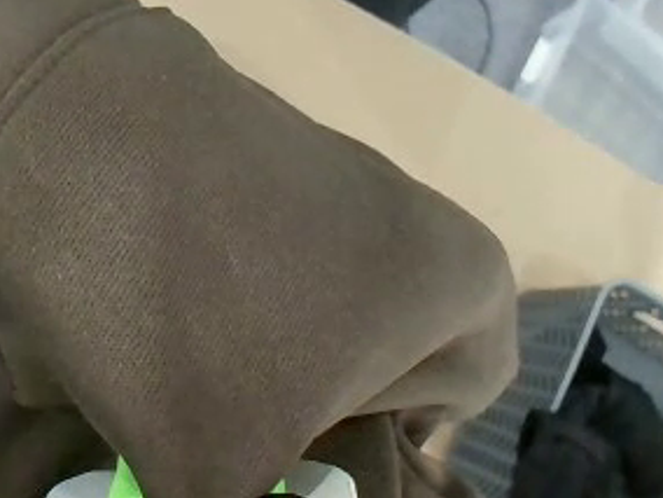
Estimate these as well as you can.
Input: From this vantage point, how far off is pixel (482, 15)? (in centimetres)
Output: 170.3
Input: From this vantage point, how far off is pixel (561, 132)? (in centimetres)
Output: 72.4
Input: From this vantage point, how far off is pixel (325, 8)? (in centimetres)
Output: 65.5
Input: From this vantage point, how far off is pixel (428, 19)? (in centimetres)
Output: 166.0
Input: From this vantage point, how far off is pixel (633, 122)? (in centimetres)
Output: 180.4
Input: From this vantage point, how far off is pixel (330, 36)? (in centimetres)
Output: 65.7
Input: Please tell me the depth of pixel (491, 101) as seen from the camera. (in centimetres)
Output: 70.2
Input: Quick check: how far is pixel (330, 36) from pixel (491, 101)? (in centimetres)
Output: 14.9
